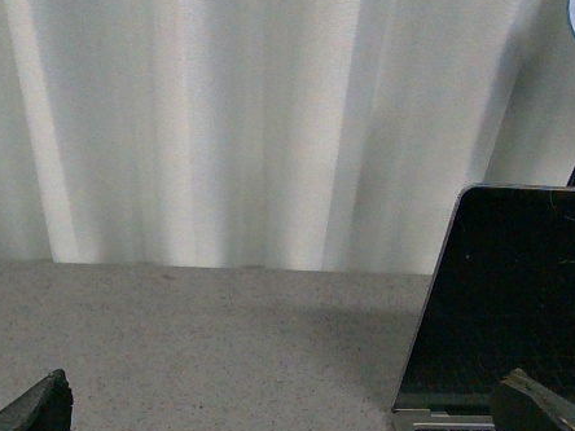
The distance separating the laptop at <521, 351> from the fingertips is 14.2 in.
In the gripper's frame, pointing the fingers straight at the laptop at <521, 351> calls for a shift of 8.3 in right and 6.8 in down.
